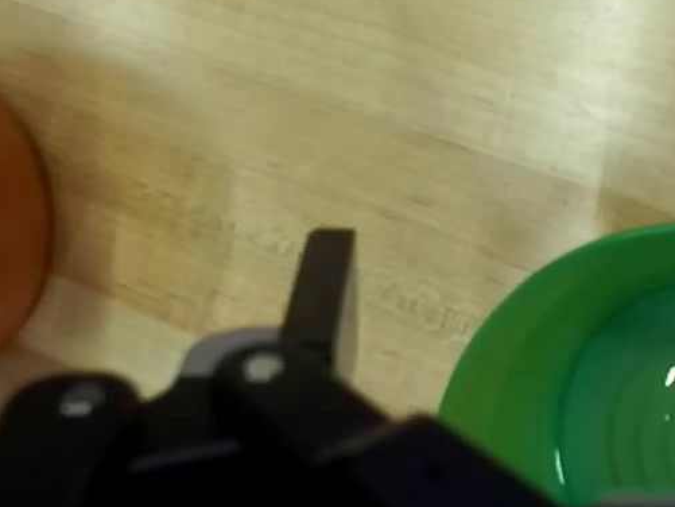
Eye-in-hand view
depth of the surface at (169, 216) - 30 cm
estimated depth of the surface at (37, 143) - 32 cm
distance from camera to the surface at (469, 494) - 9 cm
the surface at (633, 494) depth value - 24 cm
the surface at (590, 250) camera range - 20 cm
